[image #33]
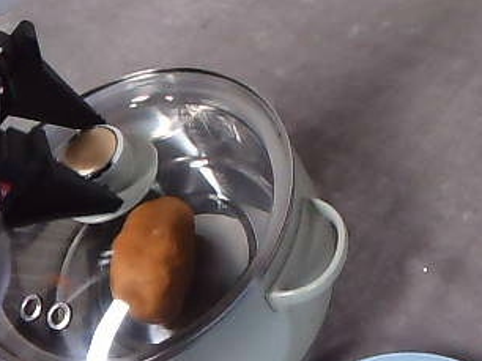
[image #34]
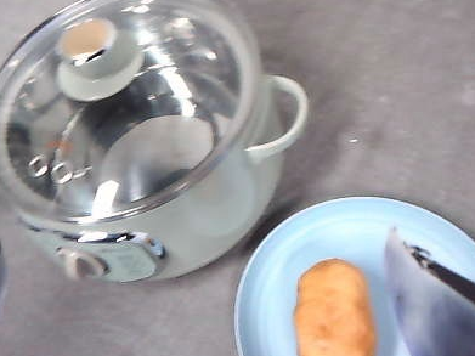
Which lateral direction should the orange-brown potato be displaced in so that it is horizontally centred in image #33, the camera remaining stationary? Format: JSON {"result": "right"}
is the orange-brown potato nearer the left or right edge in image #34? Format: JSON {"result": "right"}
